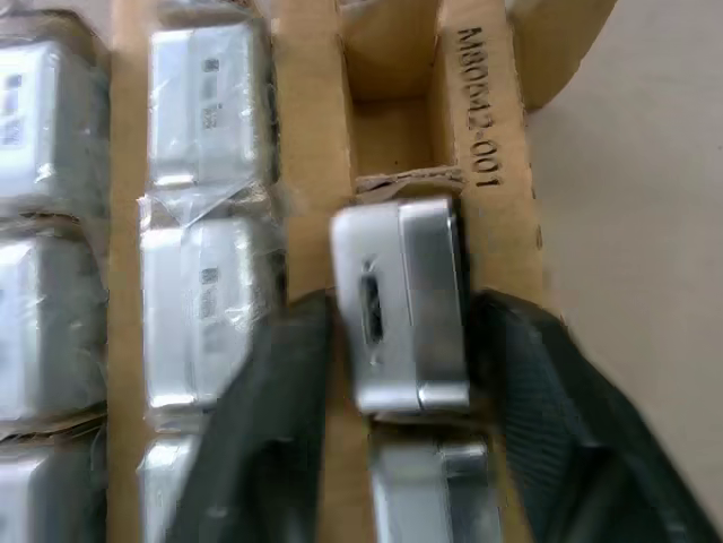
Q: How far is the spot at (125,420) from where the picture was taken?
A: 10.1 centimeters
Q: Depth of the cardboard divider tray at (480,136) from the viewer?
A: 10.8 centimeters
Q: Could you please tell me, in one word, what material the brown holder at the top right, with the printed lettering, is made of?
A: Cardboard
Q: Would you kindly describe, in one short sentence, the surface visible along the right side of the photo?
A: It is a plain, light greyish-beige surface.
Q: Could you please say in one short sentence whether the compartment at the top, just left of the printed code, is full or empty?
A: That compartment is empty.
